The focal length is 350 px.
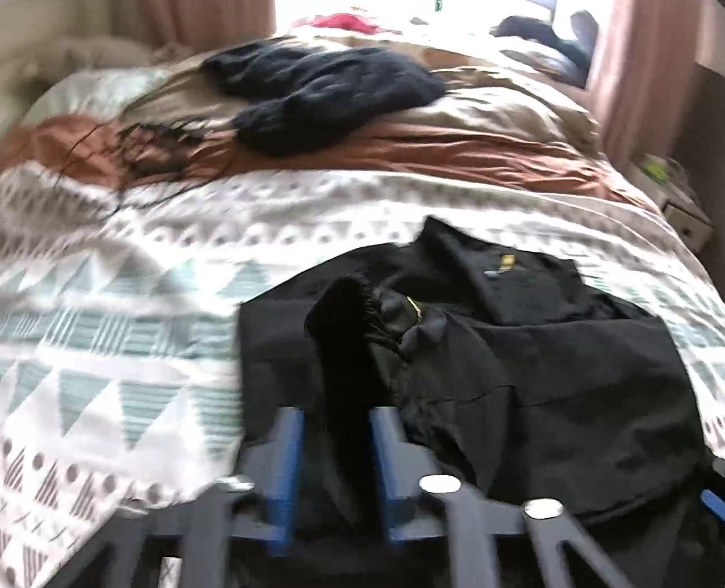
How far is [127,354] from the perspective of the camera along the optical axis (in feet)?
0.939

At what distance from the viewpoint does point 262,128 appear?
0.537m

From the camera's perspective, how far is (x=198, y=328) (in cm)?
31.7

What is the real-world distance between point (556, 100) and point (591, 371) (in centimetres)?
90.9

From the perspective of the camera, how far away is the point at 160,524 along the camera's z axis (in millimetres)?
56

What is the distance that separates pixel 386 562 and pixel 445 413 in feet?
0.393

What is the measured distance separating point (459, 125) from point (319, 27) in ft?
3.103

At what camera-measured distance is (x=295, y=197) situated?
0.479 metres

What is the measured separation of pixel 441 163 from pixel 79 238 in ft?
2.041

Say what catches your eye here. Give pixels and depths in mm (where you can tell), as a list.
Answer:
- black jacket (530, 364): 295 mm
- black cuff strap (346, 386)
- patterned bedspread (76, 341): 282 mm

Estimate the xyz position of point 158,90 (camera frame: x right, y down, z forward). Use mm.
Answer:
(-477, -516, 639)

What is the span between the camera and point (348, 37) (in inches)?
41.41

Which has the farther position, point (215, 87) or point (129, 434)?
point (215, 87)

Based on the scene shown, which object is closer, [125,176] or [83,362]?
[83,362]

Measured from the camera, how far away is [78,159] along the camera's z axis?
45.9 cm

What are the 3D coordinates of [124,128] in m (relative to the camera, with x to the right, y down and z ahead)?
(-0.478, -0.361, 0.541)

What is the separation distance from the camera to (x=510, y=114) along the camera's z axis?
2.342ft

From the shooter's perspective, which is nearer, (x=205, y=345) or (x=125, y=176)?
(x=205, y=345)
